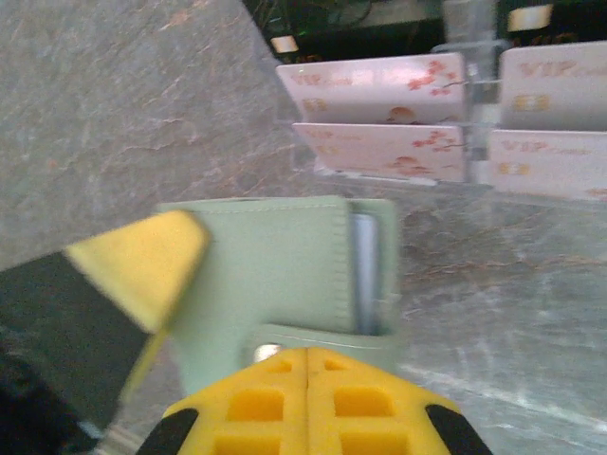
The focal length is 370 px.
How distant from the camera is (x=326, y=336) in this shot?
0.371 feet

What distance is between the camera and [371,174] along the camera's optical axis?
23.3 centimetres

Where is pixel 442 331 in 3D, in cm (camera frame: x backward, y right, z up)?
(-21.7, 7.9, -6.3)

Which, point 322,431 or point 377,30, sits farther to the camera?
point 377,30

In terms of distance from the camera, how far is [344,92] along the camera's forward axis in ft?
0.587

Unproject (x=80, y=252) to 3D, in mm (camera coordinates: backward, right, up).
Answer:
(-108, -67, -8)

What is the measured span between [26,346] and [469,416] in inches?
8.57

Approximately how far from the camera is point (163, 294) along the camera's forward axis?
4.55 inches

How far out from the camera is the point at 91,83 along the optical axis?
0.373 metres

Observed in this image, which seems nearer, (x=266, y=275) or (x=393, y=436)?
(x=393, y=436)

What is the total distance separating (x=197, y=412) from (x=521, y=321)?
0.189m

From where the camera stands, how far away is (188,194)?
0.313 m

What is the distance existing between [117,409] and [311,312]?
0.065 m

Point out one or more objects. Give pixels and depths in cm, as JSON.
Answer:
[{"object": "soft green wallet", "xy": [275, 265], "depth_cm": 12.6}]

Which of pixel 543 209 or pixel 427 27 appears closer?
pixel 427 27

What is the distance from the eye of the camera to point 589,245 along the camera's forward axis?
7.07 inches

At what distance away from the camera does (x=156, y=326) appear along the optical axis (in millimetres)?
112

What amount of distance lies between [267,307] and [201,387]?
4.1cm
